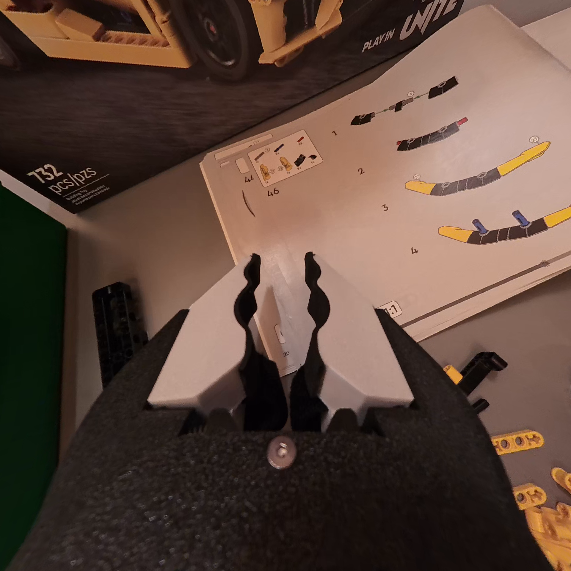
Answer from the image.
Question: Say the depth of the black beam at [114, 327]. No need to be exact. Say it as you would aloud.
Answer: seventeen centimetres

Question: how far away is the open instruction booklet at [401, 185] from the camera in this shot
No need to be exact. Say it as you would aloud.
Answer: eighteen centimetres

Question: Am I right that pixel [199, 161] is closer to the camera than pixel [124, 145], or not?
Answer: no

Question: How much distance lies between the open instruction booklet at [401, 185] and the black beam at [114, 327], point to point? No need to be exact. Say it as you would aloud.
Answer: twenty-three centimetres

Question: Ranking pixel [503, 357] and pixel [209, 138] by distance from the camera, which comes out farther?
Answer: pixel [209, 138]

Question: Would you say pixel [449, 98] lies more than 8 centimetres from where the camera is?
Answer: yes

Question: How far is pixel [492, 354] from where the picture was taken? No need to be exact. Say it as you would aloud.
Answer: fourteen centimetres

